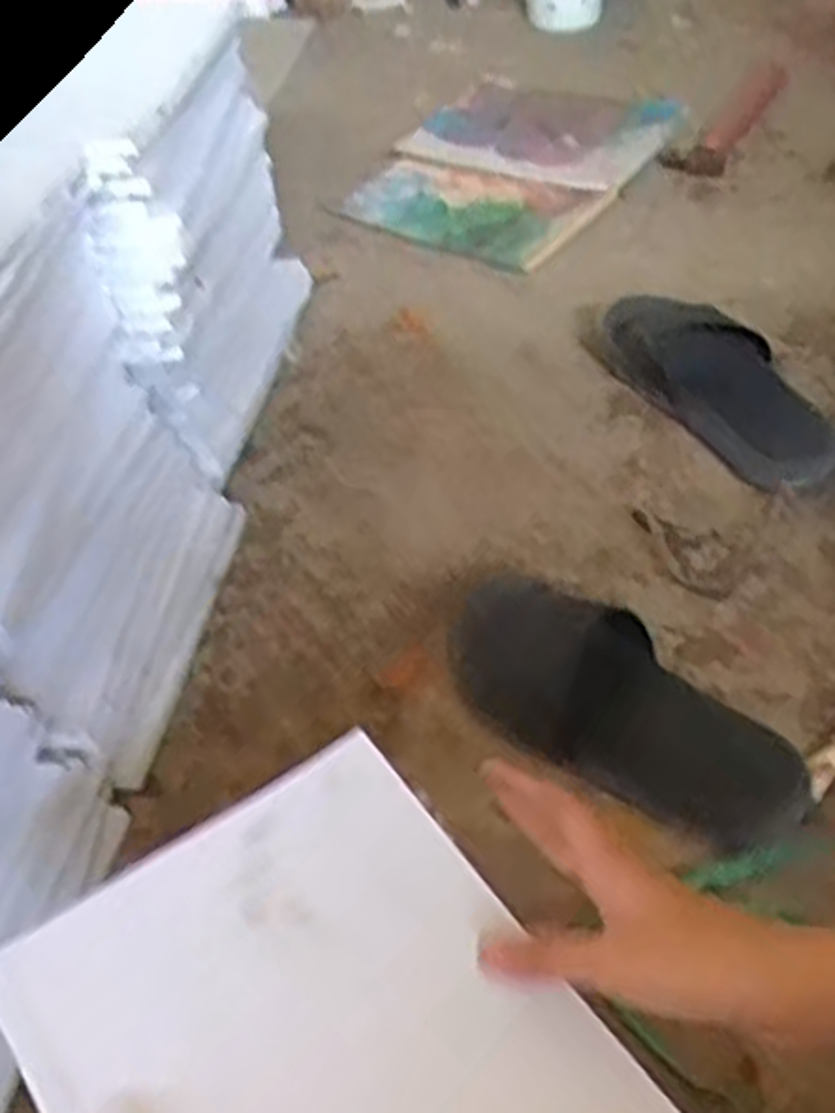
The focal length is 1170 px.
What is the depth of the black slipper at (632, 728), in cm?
78.2
